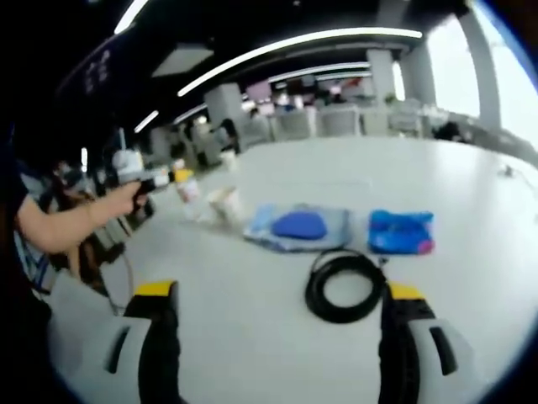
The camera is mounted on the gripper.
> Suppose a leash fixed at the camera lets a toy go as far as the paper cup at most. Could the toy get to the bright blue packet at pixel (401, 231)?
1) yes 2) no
1
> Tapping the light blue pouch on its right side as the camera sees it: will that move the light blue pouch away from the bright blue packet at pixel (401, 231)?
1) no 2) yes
2
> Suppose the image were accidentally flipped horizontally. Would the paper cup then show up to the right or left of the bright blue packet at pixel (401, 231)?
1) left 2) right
2
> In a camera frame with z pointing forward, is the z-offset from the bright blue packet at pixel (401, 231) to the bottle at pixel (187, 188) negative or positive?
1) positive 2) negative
1
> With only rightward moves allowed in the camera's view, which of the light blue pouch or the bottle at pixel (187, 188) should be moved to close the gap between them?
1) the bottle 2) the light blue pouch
1
